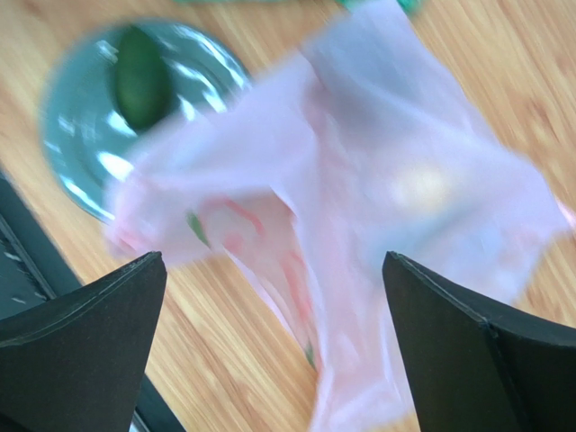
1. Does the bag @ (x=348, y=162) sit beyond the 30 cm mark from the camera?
Yes.
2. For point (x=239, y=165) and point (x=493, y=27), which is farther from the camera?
Point (x=493, y=27).
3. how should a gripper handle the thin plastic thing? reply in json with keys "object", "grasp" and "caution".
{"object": "crumpled translucent plastic bag", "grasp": "pinch a bunched-up fold between the fingers", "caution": "lift slowly so it doesn't tear or drag on the plate"}
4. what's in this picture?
a crumpled, see-through whitish plastic bag with red and green print hangs over a wood-grain surface between two dark gripper fingers, near a bluish-green plate with a dark green oblong item on it.
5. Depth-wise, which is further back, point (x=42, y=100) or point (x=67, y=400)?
Point (x=42, y=100).
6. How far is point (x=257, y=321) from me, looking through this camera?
About 42.3 cm.
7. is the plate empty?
no, there's a dark green item on it
